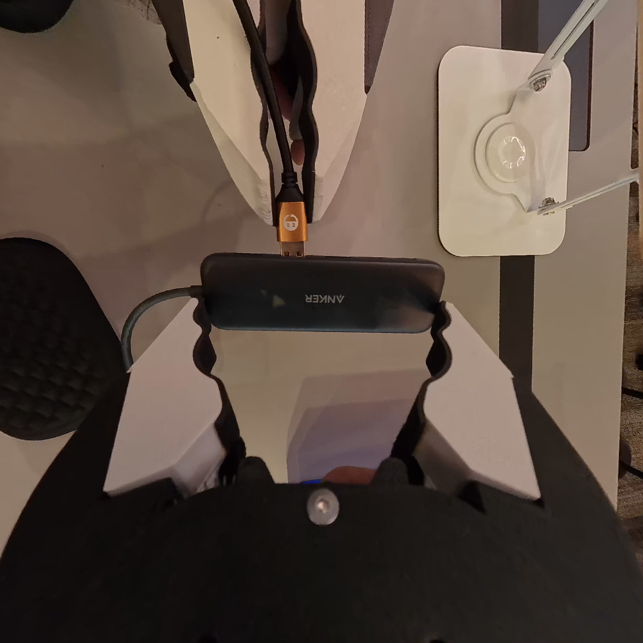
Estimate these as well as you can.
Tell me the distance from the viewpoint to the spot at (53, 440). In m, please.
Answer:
About 0.273 m
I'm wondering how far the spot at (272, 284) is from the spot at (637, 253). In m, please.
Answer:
About 1.842 m
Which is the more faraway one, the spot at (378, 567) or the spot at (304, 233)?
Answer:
The spot at (304, 233)
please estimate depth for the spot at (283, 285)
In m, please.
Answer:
About 0.132 m
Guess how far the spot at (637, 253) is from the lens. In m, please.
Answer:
About 1.222 m
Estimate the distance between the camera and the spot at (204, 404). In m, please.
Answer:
About 0.074 m
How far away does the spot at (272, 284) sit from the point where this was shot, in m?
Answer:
About 0.132 m
